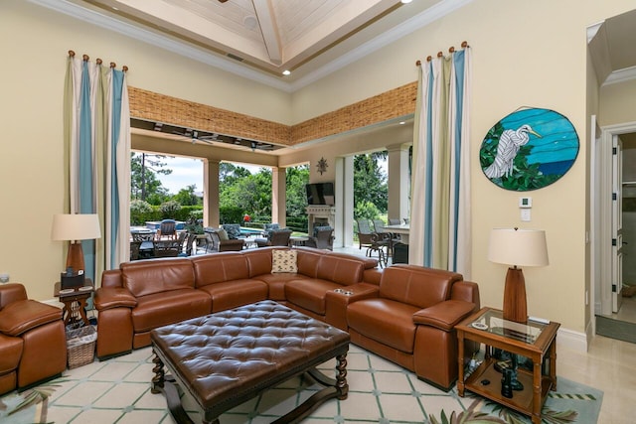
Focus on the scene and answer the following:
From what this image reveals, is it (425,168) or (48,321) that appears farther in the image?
(425,168)

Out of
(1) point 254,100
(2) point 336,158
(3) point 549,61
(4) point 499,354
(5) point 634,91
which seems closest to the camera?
(4) point 499,354

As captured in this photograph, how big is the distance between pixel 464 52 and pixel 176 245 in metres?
6.28

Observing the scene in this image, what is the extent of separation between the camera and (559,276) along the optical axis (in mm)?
3096

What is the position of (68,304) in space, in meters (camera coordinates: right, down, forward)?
(-2.48, 0.92, 2.94)

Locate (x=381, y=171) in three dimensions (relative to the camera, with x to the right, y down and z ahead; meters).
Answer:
(2.90, -1.87, 13.59)

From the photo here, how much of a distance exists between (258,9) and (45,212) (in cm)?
385

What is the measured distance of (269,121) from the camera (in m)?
6.16

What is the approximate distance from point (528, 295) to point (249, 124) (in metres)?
5.19

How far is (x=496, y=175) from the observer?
3463mm

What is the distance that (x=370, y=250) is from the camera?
311 inches

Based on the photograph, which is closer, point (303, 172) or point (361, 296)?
point (361, 296)

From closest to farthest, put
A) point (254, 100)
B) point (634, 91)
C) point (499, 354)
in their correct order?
point (499, 354), point (634, 91), point (254, 100)

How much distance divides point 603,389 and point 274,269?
12.1 feet

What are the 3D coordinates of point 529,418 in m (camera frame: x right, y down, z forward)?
(1.47, 1.44, 2.06)

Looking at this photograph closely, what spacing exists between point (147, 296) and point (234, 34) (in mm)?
3944

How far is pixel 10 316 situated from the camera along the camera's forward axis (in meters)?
2.38

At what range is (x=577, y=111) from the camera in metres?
2.96

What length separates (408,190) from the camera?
29.4 feet

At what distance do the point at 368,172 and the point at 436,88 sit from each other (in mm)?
9553

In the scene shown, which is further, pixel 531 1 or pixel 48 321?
pixel 531 1

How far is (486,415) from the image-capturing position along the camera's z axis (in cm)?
207

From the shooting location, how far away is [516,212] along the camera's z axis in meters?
3.36
